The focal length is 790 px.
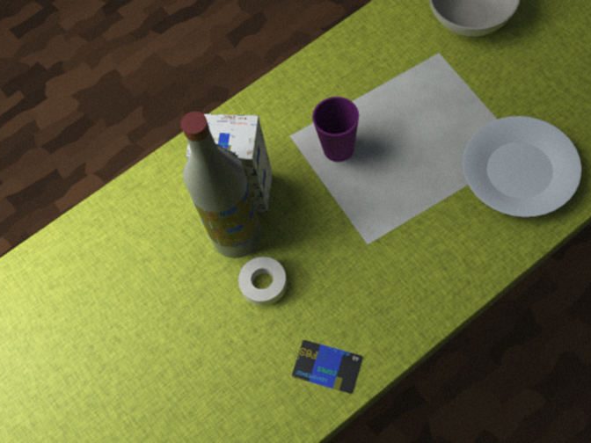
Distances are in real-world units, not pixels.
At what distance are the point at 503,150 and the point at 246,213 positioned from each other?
40.7 centimetres

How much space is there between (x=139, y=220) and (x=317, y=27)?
1180 mm

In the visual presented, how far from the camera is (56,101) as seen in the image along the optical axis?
217.8 cm

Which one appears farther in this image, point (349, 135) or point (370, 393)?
point (349, 135)

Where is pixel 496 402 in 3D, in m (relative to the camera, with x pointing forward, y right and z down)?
(1.711, 0.434, 0.390)

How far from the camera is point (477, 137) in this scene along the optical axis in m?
1.183

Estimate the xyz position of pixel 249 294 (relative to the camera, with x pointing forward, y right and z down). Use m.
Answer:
(1.106, -0.064, 0.102)

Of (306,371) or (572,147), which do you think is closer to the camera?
(306,371)

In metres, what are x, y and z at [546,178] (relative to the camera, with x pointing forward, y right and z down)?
(1.157, 0.367, -0.062)

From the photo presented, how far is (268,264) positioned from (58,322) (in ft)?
1.023

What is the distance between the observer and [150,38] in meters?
2.244

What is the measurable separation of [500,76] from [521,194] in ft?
0.697

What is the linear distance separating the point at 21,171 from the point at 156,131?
0.366 meters

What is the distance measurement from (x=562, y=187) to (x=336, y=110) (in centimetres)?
34.5

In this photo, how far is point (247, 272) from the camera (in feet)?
3.678

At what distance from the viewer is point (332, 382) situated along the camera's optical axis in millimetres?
1059

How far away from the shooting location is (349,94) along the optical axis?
126.0cm

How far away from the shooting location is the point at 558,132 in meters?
1.172

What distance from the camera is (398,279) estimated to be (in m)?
1.115

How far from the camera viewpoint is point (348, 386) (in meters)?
1.055
